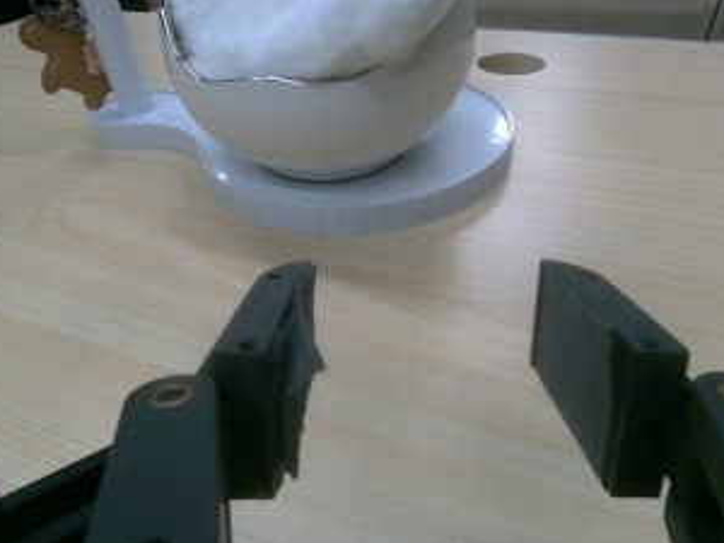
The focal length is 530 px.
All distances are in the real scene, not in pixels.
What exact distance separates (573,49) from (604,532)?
1.226 ft

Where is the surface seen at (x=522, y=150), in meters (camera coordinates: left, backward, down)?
(-0.087, -0.280, -0.065)

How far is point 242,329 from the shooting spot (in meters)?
0.077

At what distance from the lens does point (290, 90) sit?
18.6cm

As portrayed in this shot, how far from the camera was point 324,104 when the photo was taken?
18.9cm

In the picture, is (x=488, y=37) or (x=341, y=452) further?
(x=488, y=37)

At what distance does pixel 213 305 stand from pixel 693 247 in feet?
0.635

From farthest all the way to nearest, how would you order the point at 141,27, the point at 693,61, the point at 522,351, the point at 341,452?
the point at 141,27
the point at 693,61
the point at 522,351
the point at 341,452

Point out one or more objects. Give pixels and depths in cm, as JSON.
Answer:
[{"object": "white bowl", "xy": [336, 112], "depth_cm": 19.1}, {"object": "small brown gingerbread-shaped charm", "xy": [68, 59], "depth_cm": 29.8}]

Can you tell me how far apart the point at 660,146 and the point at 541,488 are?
0.707 ft

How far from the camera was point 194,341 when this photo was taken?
0.190 metres

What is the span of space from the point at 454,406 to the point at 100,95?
0.935 feet

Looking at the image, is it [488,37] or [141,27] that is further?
[141,27]

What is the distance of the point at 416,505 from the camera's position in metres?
0.139

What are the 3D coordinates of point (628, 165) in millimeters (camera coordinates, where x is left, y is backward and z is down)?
(-136, -261, -54)

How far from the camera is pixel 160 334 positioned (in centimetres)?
19.4

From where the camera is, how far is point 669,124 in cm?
29.3

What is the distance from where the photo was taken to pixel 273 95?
0.189 m
